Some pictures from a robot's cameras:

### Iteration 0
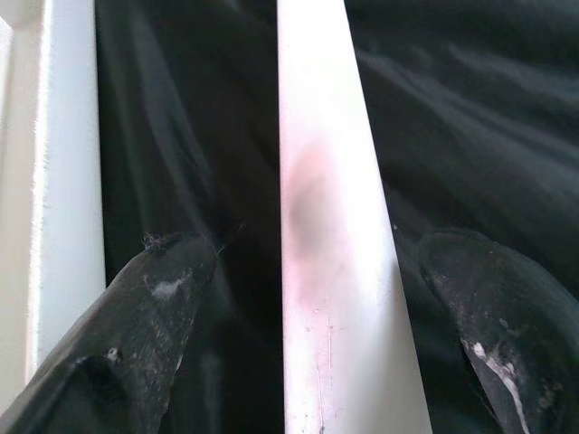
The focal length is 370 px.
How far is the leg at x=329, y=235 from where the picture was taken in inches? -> 4.3
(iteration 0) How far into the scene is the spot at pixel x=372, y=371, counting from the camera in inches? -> 3.4

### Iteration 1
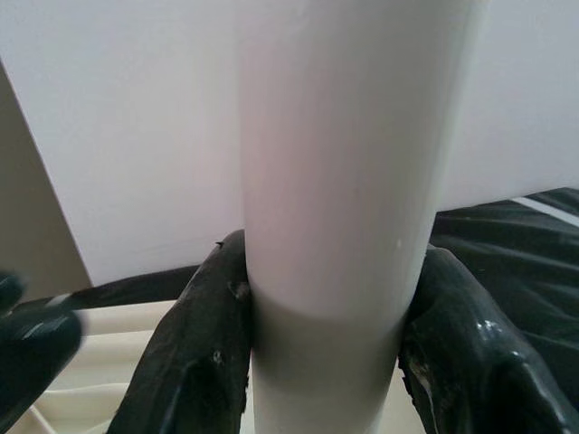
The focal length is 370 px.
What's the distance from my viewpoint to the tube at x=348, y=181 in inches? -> 2.2
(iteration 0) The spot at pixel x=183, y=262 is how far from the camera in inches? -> 3.2

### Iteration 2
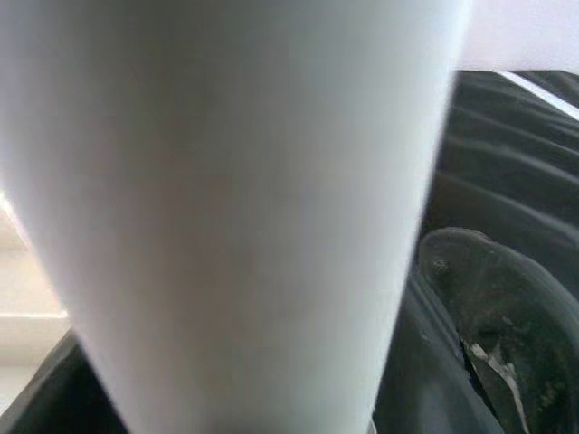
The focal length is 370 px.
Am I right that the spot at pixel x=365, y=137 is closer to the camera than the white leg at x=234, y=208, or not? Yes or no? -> No
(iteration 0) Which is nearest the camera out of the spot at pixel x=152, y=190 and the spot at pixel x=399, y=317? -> spot at pixel x=399, y=317
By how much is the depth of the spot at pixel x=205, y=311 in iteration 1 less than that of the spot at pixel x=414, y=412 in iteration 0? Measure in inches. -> 0.9
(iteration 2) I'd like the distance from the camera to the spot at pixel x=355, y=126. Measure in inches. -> 2.7
